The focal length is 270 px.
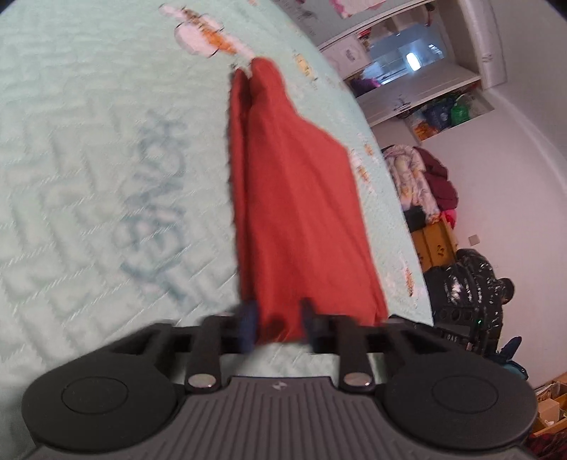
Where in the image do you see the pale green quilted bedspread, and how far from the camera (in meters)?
(89,142), 0.107 meters

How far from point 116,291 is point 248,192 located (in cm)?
11.9

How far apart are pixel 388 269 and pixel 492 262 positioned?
1.77m

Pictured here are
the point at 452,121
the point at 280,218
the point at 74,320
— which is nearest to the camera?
the point at 74,320

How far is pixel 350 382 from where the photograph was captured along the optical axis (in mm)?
61

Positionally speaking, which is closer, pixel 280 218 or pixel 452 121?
pixel 280 218

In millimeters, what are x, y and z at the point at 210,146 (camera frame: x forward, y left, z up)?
(191, 53, 73)

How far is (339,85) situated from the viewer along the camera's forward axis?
117.1 centimetres

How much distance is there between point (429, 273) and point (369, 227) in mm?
915

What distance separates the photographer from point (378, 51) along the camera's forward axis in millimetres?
2356

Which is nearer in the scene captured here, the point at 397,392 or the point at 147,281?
the point at 397,392

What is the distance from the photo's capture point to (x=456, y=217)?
184.2cm

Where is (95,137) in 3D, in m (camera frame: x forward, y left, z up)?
(0.111, 0.100, 0.056)

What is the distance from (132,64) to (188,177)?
109 mm

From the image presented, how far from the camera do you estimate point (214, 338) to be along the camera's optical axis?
8.3cm

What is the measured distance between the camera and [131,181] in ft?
0.41

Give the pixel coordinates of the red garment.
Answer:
(298, 212)

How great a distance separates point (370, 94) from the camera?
2.85 m

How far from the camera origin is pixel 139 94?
5.72 inches
